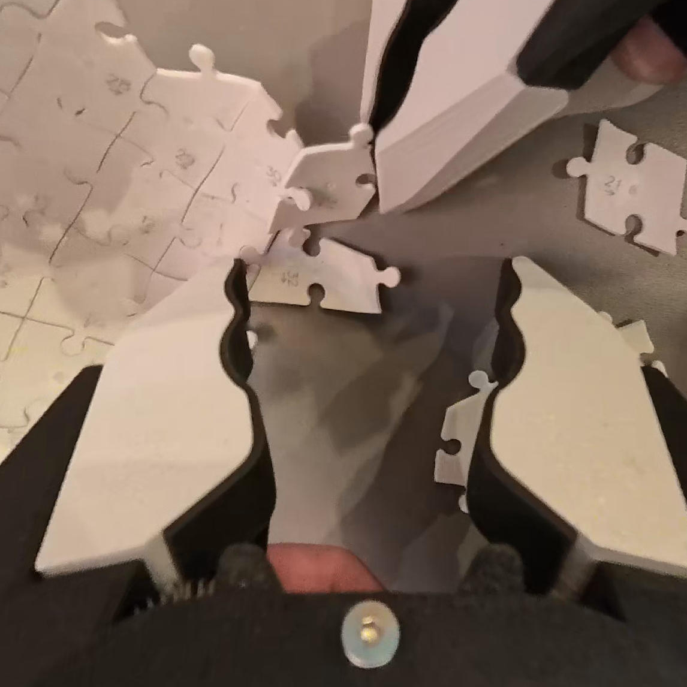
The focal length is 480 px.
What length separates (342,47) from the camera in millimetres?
130

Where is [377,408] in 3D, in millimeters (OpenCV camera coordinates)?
(11, 19, 152)

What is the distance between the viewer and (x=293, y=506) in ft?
0.532

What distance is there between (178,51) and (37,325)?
0.279 feet

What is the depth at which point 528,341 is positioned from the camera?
92mm

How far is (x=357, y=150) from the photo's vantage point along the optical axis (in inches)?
4.39

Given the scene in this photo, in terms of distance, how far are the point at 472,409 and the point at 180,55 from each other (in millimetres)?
135

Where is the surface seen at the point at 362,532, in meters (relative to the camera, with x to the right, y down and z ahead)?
(0.007, 0.060, 0.162)

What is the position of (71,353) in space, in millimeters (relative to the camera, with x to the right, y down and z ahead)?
(-74, 2, 138)

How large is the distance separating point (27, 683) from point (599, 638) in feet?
0.189

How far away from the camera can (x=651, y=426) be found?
0.075m

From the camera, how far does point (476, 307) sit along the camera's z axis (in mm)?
142

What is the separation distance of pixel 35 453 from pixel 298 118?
0.345ft

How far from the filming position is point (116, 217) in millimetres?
133

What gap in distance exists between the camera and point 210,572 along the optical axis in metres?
0.073

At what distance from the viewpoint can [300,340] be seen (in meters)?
0.150
